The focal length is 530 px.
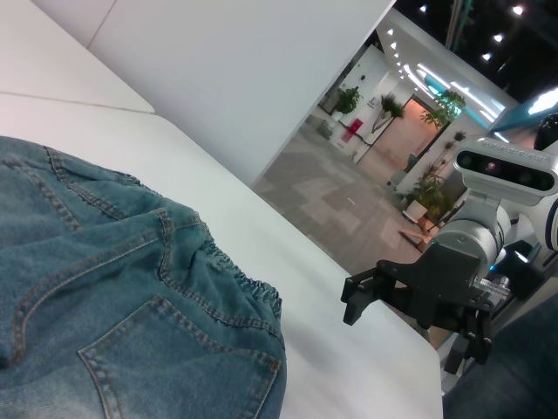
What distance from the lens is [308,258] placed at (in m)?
0.73

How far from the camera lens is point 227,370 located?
36.4 centimetres

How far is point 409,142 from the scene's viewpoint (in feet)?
16.21

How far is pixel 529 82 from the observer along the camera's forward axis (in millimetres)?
4682

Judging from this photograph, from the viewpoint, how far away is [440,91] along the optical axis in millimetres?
4833

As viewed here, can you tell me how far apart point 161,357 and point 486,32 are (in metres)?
4.99

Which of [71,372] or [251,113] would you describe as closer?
[71,372]

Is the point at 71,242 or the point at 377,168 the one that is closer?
the point at 71,242

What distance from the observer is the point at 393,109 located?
4902 mm

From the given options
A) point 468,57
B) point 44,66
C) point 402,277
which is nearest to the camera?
point 402,277

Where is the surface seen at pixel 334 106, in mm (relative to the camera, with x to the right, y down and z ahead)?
(575, -986, 5000)

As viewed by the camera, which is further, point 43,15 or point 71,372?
point 43,15

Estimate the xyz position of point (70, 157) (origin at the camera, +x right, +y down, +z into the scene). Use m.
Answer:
(-0.177, -0.047, 0.467)

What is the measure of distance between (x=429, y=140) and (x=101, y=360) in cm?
490.7

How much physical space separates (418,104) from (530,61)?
3.210ft

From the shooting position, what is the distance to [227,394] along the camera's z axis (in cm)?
34.3

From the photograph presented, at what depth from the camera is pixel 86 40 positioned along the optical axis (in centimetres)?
89.1

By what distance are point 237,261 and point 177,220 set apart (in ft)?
0.51

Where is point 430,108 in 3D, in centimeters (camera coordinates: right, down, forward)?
(143.0, -93.9, 486.7)

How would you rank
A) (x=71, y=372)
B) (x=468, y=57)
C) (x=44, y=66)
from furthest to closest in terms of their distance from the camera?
(x=468, y=57)
(x=44, y=66)
(x=71, y=372)

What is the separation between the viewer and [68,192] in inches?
16.80

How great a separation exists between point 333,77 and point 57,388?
670 millimetres

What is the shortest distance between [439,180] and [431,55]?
3.676 ft
